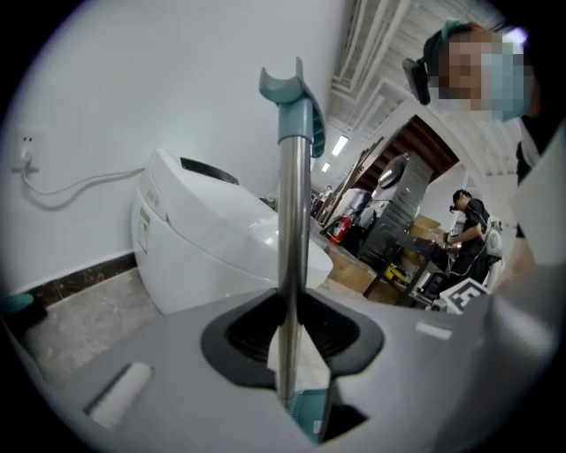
Compared with the spot at (355, 134), is the spot at (172, 257) closer to the camera? Return a boolean.
true
Seen from the camera, which is farther off, the spot at (294, 318) or the spot at (195, 298)?
The spot at (195, 298) is further.
Give me the range from the camera to the spot at (371, 291).
The camera is 125.1 cm from the spot at (371, 291).
